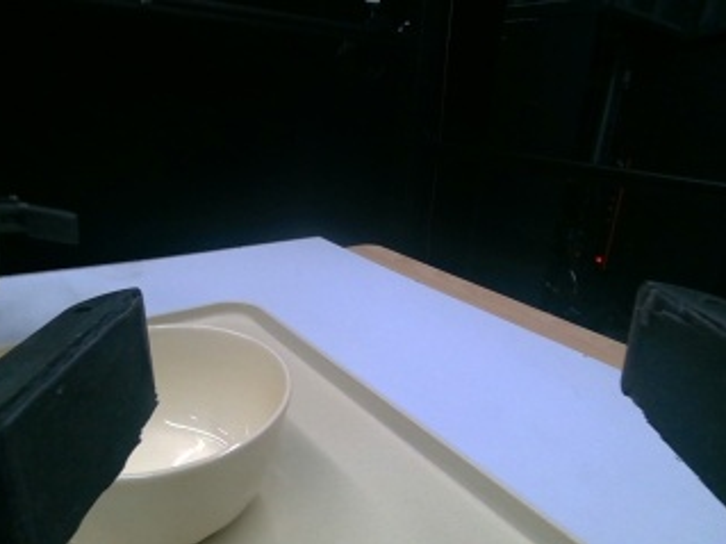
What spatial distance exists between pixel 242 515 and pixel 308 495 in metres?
0.034

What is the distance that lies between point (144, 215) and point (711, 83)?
5.467ft

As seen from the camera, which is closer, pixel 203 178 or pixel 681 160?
pixel 203 178

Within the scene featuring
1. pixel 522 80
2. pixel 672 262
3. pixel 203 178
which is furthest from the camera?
pixel 672 262

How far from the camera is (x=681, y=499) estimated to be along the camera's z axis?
269 mm

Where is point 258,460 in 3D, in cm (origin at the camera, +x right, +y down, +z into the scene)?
(-4.3, 7.7, 19.8)

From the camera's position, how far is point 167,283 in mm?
501

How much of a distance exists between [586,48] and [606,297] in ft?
3.156

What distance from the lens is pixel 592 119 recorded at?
6.336 feet

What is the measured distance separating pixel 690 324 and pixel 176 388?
10.49 inches

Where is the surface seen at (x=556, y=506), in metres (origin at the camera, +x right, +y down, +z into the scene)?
(0.099, 0.121, 0.258)

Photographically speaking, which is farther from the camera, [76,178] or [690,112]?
[690,112]

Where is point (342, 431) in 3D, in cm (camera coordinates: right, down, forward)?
(-1.3, 9.6, 29.7)

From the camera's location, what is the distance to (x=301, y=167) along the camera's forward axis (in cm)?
128.8

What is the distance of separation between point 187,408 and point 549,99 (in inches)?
57.86

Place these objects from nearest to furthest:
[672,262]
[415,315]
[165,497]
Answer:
1. [165,497]
2. [415,315]
3. [672,262]

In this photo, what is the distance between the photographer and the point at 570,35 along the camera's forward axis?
1394mm

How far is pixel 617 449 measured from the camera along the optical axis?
30.6 cm

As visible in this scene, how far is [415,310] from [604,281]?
1.722m

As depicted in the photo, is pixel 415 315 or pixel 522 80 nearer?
pixel 415 315

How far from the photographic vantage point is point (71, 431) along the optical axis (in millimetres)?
64

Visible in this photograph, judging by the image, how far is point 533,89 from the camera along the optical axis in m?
1.477

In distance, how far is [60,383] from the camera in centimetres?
6.1
